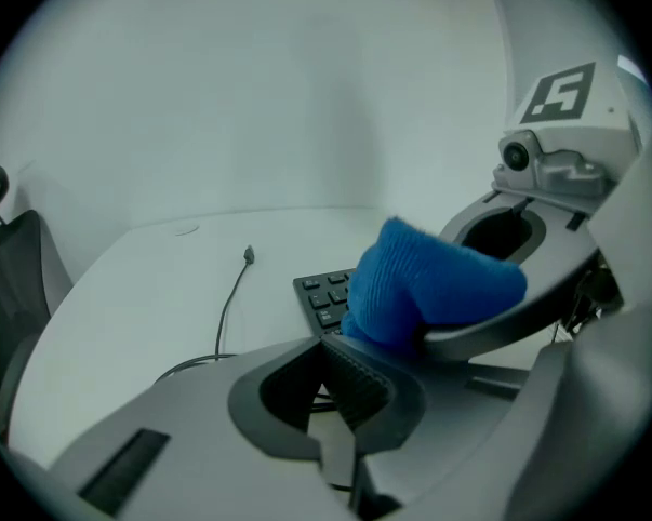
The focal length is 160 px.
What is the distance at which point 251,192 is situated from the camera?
38.0cm

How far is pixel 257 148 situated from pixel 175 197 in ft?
0.78

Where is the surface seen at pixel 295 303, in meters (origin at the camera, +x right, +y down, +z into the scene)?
(-0.033, 0.047, 0.174)

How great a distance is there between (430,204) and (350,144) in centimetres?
40.4

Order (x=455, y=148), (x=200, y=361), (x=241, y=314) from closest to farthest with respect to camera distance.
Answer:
(x=200, y=361), (x=241, y=314), (x=455, y=148)

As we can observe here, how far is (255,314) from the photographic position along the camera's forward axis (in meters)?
0.15

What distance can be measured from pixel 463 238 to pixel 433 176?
65.2cm

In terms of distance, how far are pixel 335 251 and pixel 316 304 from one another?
14.9 centimetres

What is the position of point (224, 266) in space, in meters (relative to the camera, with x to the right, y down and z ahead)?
(-0.144, 0.009, 0.208)

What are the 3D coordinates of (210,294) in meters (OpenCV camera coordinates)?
(-0.134, 0.040, 0.164)

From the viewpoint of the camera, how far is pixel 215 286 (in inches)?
6.86

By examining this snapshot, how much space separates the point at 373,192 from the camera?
1.758 ft

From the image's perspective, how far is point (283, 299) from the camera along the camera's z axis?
0.17 m

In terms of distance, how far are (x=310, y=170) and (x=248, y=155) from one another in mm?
170

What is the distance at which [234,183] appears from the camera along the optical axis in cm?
34.8

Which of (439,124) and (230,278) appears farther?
(439,124)

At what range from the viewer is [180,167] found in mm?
267

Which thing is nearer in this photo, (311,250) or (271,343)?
(271,343)

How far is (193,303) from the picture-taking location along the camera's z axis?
0.15 meters

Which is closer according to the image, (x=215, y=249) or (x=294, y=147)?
(x=215, y=249)

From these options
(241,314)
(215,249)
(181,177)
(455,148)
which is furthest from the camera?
(455,148)

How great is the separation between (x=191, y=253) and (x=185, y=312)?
0.435ft

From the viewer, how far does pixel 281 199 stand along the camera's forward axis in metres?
0.42
